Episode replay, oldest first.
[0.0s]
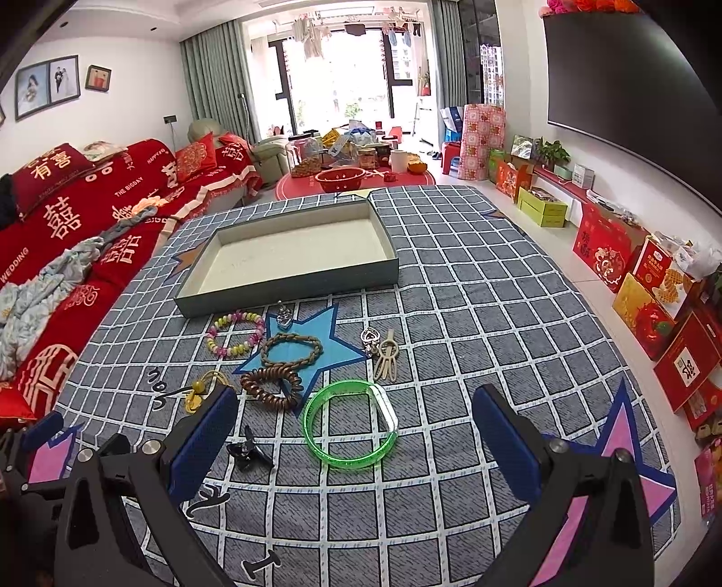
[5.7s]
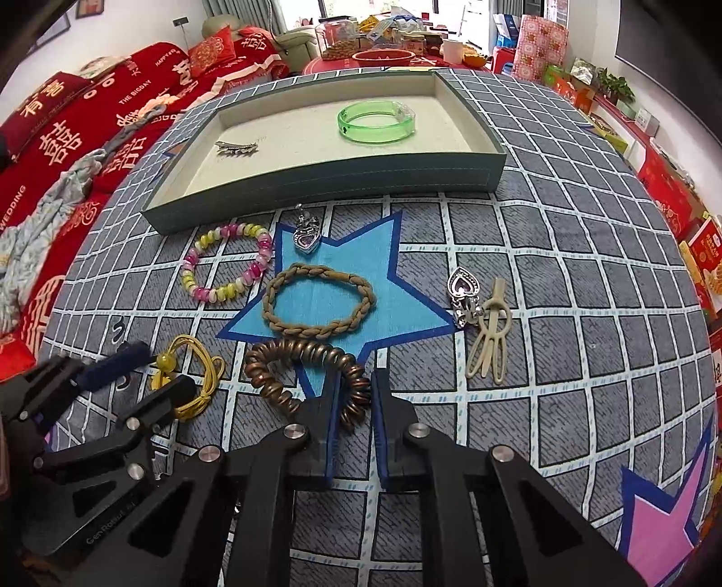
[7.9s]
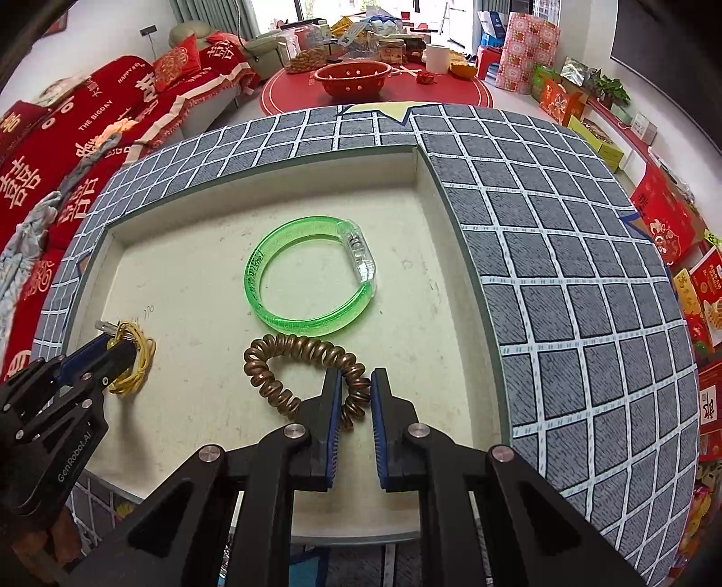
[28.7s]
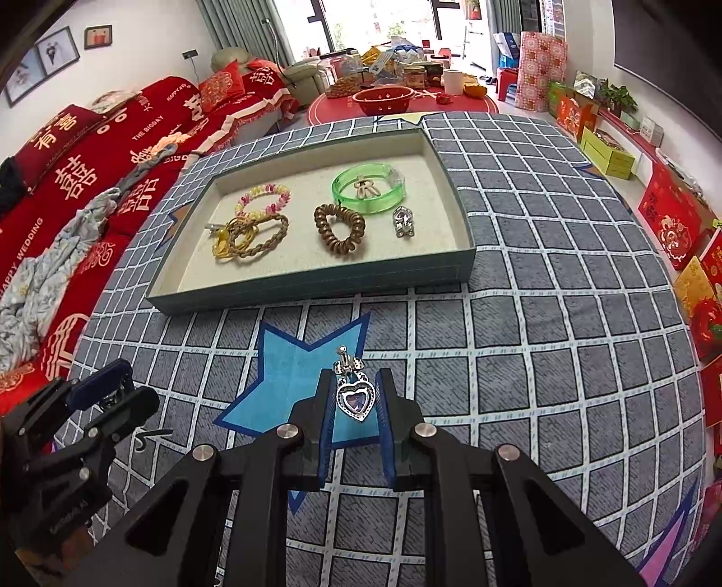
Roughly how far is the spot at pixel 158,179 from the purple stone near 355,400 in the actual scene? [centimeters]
125.1 centimetres
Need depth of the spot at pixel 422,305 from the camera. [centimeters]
19.0 centimetres
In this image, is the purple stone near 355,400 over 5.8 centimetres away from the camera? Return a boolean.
true
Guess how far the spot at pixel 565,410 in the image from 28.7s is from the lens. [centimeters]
12.8 centimetres
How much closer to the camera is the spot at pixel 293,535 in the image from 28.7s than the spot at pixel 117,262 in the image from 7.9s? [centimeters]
7.3 centimetres
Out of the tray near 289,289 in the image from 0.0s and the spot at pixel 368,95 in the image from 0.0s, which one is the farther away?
the spot at pixel 368,95 in the image from 0.0s
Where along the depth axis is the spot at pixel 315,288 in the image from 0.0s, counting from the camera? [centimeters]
32.2 centimetres
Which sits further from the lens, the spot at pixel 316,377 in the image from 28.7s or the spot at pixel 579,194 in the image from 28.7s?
the spot at pixel 579,194 in the image from 28.7s
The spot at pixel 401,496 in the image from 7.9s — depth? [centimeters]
10.6 centimetres
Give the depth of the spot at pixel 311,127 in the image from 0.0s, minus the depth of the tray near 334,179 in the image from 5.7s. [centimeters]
386.2 centimetres
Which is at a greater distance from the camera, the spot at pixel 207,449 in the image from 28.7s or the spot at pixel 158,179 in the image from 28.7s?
the spot at pixel 158,179 in the image from 28.7s
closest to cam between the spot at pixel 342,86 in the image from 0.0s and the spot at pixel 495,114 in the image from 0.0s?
the spot at pixel 495,114 in the image from 0.0s
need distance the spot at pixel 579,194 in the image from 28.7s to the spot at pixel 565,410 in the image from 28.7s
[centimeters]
24.7 centimetres
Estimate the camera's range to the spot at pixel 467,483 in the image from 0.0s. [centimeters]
15.8 centimetres
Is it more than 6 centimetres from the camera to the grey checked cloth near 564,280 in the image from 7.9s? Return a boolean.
true
